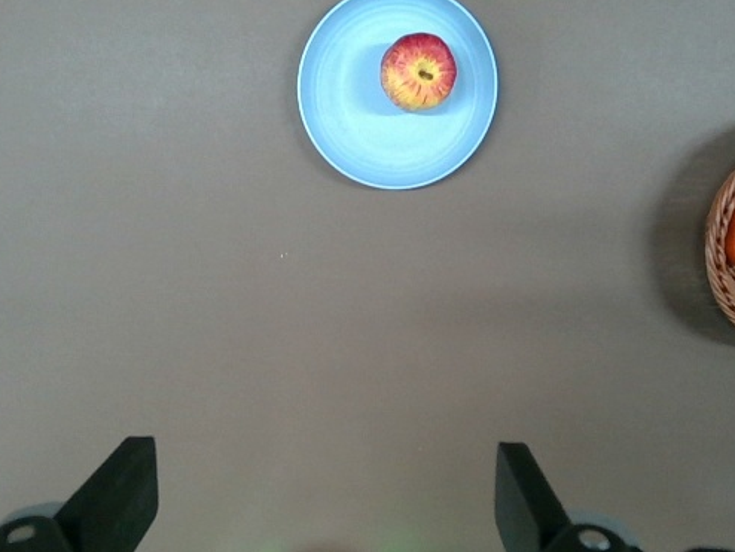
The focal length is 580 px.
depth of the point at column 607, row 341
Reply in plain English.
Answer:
Depth: 0.654 meters.
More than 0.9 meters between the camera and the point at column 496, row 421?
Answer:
No
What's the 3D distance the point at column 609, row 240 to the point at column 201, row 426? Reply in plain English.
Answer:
About 0.513 meters apart.
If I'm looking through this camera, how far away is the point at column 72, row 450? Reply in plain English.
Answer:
0.701 meters from the camera.
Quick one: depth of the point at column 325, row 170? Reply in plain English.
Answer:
Roughly 0.614 meters.
